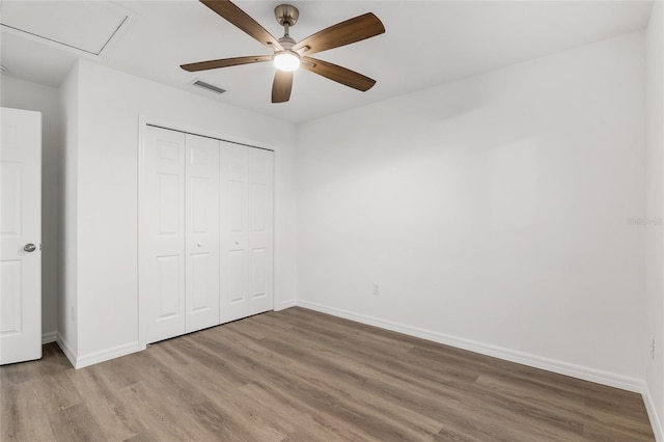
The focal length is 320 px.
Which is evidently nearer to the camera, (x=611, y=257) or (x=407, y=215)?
(x=611, y=257)

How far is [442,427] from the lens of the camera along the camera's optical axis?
1.85 meters

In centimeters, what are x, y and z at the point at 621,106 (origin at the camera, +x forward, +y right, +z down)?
(228, 208, -82)

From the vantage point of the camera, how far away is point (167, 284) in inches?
125

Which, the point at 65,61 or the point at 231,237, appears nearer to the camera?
the point at 65,61

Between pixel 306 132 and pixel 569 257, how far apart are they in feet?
10.7

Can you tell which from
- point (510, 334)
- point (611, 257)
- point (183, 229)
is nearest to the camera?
point (611, 257)

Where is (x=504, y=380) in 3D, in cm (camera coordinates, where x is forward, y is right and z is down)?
(238, 130, 120)

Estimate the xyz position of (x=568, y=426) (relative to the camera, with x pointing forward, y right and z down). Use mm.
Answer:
(1855, 1381, 1205)

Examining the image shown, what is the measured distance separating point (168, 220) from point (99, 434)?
187cm

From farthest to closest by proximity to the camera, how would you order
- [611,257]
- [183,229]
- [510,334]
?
[183,229] > [510,334] > [611,257]

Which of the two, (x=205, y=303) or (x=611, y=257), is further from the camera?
(x=205, y=303)

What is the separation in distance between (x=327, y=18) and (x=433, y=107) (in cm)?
154

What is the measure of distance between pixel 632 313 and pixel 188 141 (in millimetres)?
4055

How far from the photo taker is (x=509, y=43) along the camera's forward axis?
2.37 meters

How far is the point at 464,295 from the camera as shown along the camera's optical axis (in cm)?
298

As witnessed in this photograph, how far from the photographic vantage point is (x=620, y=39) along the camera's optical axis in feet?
7.47

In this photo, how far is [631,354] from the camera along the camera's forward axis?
223cm

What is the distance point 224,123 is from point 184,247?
145cm

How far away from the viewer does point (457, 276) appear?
3025mm

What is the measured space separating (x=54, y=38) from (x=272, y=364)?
2.96m

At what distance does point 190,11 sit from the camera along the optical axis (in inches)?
79.9

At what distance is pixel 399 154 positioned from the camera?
342 cm
